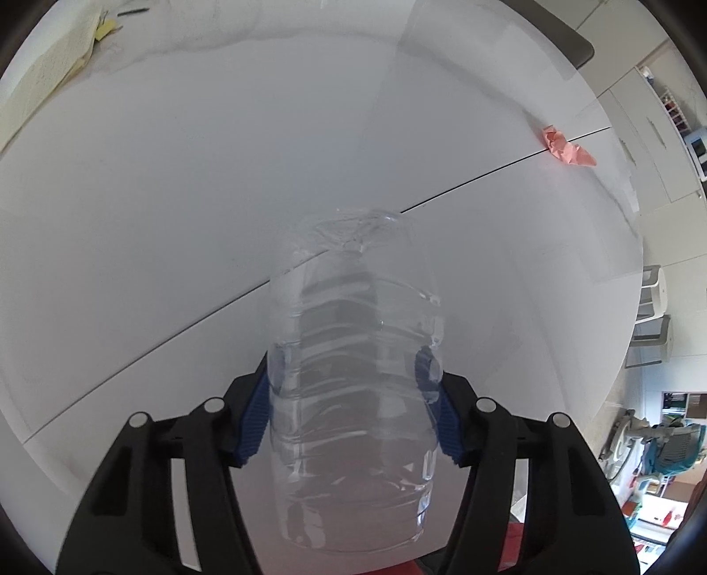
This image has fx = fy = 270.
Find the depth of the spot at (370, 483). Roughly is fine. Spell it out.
Eight centimetres

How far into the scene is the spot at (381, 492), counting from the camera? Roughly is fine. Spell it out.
Eight centimetres

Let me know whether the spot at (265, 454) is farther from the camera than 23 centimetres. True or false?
False

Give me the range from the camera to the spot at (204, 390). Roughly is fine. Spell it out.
Thirteen centimetres

